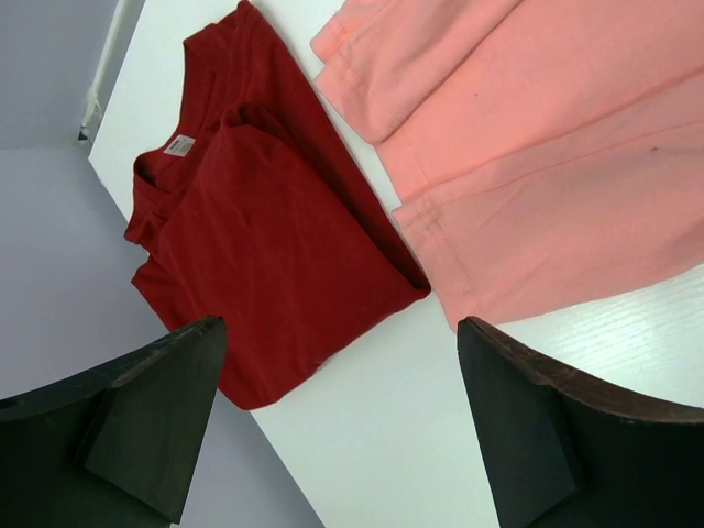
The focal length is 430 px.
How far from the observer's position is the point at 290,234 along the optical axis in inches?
12.81

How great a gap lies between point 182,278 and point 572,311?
342 millimetres

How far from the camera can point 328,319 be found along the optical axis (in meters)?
0.320

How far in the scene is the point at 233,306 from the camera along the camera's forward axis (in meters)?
0.395

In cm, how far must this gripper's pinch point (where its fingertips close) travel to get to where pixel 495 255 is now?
14.2

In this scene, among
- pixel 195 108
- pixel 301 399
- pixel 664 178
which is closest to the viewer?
pixel 664 178

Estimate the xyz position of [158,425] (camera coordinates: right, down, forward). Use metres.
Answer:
(-0.046, 0.036, 0.100)

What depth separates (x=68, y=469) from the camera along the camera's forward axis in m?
0.069

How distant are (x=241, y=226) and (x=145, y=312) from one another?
8.87 inches

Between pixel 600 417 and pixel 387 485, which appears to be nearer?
pixel 600 417

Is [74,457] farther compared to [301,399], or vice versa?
[301,399]

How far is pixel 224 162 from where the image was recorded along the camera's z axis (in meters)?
0.307

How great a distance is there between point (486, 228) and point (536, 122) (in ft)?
0.206

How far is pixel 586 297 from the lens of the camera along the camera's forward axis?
0.234 meters

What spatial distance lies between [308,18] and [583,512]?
30.8 centimetres

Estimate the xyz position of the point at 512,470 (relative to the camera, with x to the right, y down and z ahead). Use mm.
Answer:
(35, 45, 96)

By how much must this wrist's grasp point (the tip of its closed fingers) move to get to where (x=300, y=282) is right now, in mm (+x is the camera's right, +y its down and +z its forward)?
(-35, -7, 177)

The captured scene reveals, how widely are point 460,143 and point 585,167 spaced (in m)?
0.070

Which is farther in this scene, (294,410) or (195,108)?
(294,410)

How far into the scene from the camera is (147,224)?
0.428 meters

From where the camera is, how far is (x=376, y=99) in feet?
0.861

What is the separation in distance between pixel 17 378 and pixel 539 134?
1.573ft

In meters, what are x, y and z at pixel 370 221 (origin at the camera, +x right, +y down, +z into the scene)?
(0.010, -0.034, 0.300)

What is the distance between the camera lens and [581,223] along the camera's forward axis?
0.738 feet

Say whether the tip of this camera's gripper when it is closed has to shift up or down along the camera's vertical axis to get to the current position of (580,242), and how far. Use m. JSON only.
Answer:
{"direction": "up", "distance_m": 0.031}

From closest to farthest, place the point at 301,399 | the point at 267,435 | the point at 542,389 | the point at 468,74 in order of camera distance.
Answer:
the point at 542,389, the point at 468,74, the point at 301,399, the point at 267,435

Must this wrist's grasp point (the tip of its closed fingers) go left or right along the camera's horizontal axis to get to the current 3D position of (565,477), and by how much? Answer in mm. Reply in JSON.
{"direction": "right", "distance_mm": 41}
